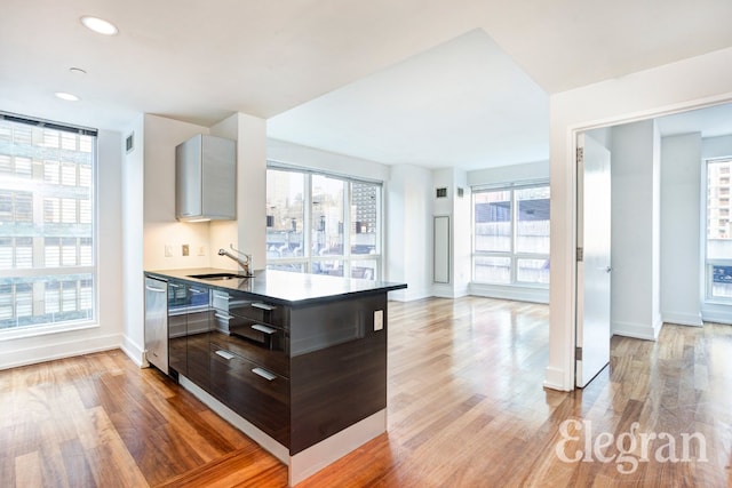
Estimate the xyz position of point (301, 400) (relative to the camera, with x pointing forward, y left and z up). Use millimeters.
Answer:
(1819, 323, -783)

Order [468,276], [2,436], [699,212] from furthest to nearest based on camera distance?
[468,276] > [699,212] > [2,436]

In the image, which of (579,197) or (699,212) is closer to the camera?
(579,197)

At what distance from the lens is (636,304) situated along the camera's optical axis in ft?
14.6

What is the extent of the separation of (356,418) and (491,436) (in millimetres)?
856

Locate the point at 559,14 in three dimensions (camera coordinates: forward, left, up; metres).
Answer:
(1.89, -1.01, 1.19)

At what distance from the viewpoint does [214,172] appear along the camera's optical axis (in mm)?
3301

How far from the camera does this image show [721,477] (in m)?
1.84

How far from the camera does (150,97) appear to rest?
10.1ft

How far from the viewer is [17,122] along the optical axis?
11.5 ft

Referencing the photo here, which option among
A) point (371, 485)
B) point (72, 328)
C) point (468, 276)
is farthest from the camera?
point (468, 276)

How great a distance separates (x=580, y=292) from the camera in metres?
2.93

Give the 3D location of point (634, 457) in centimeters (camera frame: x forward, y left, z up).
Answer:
(201, -148, -118)

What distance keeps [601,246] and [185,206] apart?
3864 mm

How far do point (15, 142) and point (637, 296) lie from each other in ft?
22.9

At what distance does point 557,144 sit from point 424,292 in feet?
16.1

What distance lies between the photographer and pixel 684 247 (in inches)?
194

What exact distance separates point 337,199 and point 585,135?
14.0 feet

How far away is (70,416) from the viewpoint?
252cm

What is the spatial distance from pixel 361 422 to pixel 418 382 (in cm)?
106

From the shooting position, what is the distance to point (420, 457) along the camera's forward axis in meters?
2.01

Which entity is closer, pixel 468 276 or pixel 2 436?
pixel 2 436

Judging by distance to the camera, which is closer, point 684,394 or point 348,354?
point 348,354
